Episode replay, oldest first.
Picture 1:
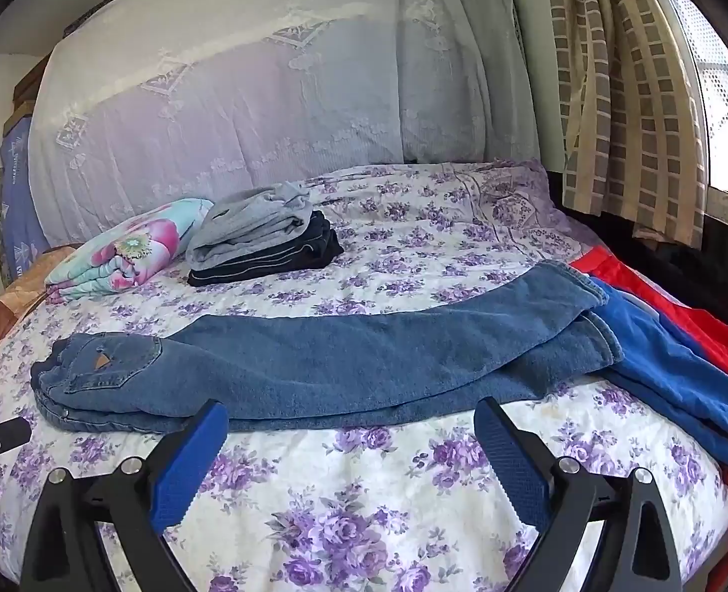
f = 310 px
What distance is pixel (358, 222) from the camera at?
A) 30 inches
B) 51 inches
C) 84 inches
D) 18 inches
A
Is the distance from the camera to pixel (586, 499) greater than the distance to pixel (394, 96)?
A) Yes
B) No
B
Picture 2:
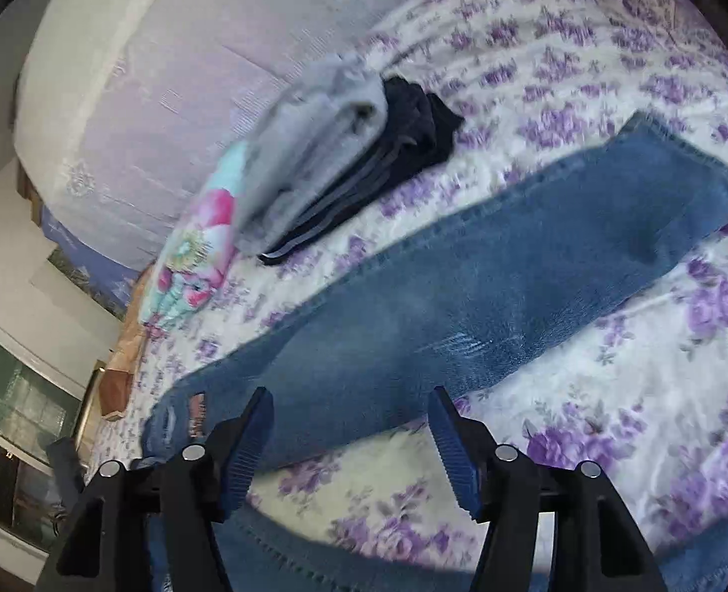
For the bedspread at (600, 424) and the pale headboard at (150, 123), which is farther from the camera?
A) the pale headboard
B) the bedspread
A
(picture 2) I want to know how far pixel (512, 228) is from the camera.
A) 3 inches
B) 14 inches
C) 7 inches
C
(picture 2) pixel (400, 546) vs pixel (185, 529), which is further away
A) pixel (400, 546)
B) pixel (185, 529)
A
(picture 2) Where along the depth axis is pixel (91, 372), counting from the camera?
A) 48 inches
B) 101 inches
A
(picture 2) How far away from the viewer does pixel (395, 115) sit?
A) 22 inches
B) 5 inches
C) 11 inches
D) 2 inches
C
